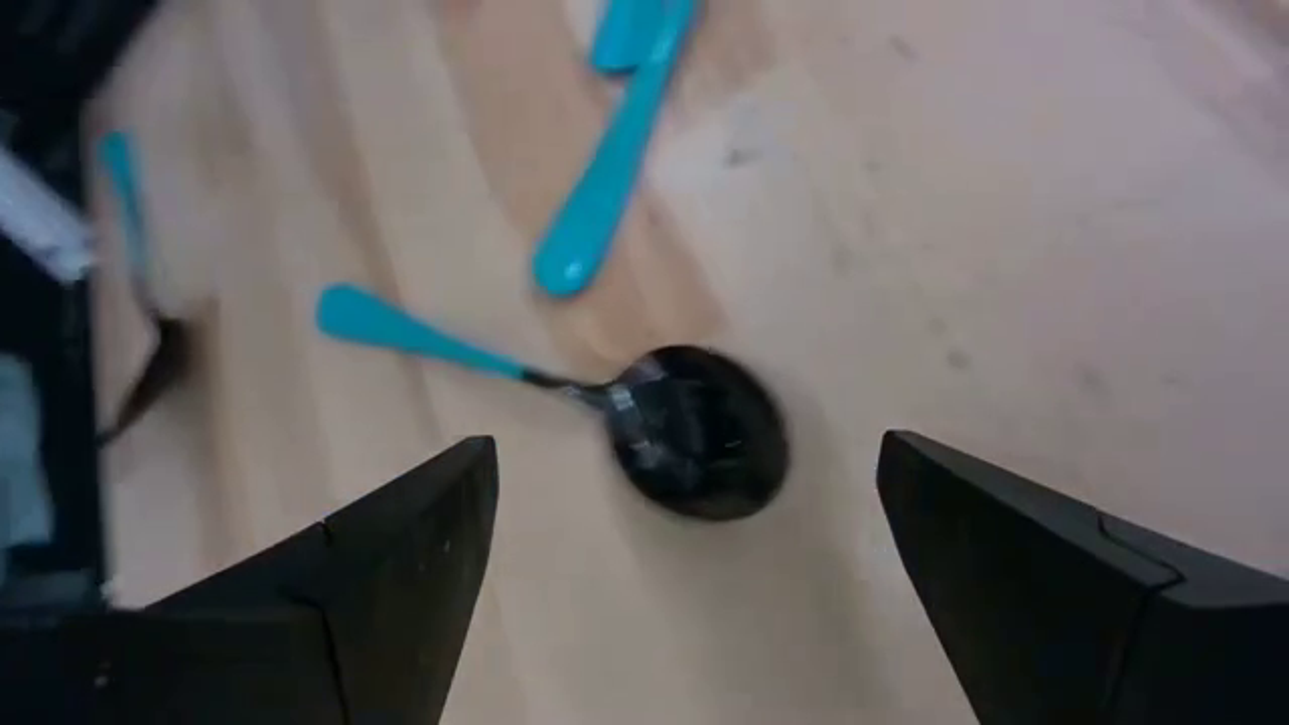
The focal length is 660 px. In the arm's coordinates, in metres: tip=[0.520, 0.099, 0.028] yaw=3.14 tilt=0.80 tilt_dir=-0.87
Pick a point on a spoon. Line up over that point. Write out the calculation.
Spoon: at (695, 427)
Spot straight below the gripper: (731, 474)
Offset right in the picture ≈ -0.009 m
Offset up in the picture ≈ 0.009 m
Picture right, in the arm's axes = (cos(yaw), sin(yaw)) = (cos(3.14), sin(3.14)) = (-1.000, 0.002)
Picture up, in the arm's axes = (-sin(yaw), cos(yaw)) = (-0.002, -1.000)
Move = offset right * picture right + offset up * picture up = -0.009 * (-1.000, 0.002) + 0.009 * (-0.002, -1.000) = (0.009, -0.009) m
Target = tip + move = (0.520, 0.099) + (0.009, -0.009) = (0.529, 0.090) m
Distance to move = sqrt(0.009^2 + (-0.009)^2) = 0.013 m
Already lined up (within 0.02 m)? 0.013 < 0.02, so yes
